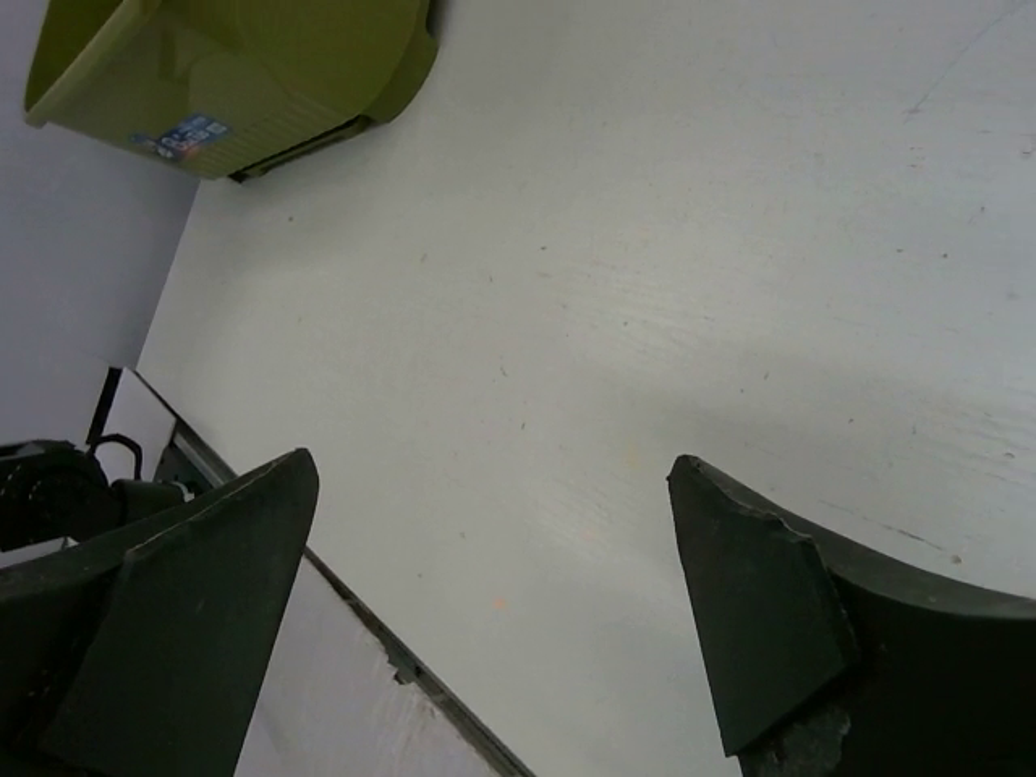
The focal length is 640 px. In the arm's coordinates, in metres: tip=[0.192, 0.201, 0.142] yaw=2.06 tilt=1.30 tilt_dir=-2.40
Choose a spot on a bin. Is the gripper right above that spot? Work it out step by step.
Bin: pixel (214, 88)
Where the gripper would land: (720, 521)
Error right in the picture ≈ -0.278 m
Error up in the picture ≈ 0.299 m
Picture right, in the arm's axes = (cos(yaw), sin(yaw)) = (cos(2.06), sin(2.06)) = (-0.470, 0.883)
Picture up, in the arm's axes = (-sin(yaw), cos(yaw)) = (-0.883, -0.470)
Move = error right × picture right + error up × picture up = -0.278 × (-0.470, 0.883) + 0.299 × (-0.883, -0.470) = (-0.133, -0.386) m
New position = tip + move = (0.192, 0.201) + (-0.133, -0.386) = (0.059, -0.185) m
Distance to move = √((-0.133)² + (-0.386)²) = 0.408 m
Lined up (within 0.02 m)? 0.408 ≥ 0.02, so no
